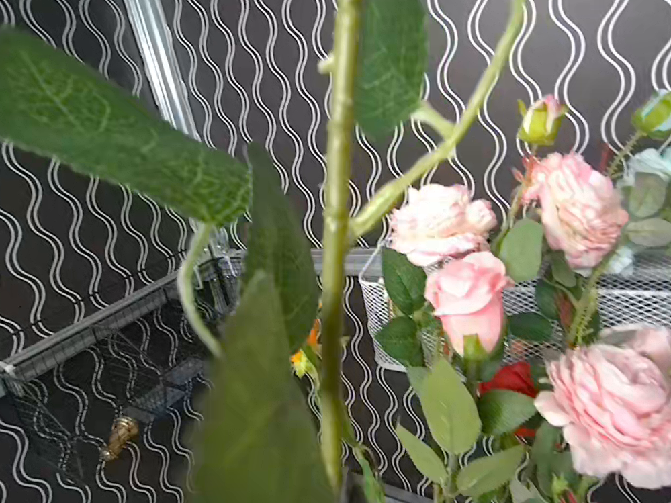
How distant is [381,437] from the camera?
77.6 centimetres

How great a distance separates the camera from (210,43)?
69.4 cm

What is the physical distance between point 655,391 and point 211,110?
0.68 meters

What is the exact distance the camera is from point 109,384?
26.40 inches

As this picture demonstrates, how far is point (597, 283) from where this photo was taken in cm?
35.1

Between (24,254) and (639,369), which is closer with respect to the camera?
(639,369)

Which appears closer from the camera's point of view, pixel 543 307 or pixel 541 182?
pixel 541 182

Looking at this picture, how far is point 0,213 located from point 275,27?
42.1cm

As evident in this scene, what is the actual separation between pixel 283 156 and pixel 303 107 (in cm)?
7.9

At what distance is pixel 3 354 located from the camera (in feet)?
1.84

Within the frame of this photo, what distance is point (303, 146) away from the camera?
2.194 ft

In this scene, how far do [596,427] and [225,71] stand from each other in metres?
0.65

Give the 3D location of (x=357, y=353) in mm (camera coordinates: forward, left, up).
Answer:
(751, -35, -159)

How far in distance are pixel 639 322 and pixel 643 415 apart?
129 millimetres

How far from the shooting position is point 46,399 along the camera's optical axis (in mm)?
600

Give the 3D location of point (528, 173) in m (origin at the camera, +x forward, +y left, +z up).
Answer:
(0.320, -0.136, 0.051)

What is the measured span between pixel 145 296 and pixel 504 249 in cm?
55.9

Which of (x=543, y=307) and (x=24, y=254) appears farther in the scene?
(x=24, y=254)

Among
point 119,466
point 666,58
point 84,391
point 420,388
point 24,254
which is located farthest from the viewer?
point 119,466

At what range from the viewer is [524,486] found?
0.983ft

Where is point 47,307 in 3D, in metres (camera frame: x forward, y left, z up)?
(0.602, 0.387, -0.070)

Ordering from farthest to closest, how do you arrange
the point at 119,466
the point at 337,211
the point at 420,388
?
the point at 119,466 > the point at 420,388 > the point at 337,211

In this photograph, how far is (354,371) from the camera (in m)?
0.77
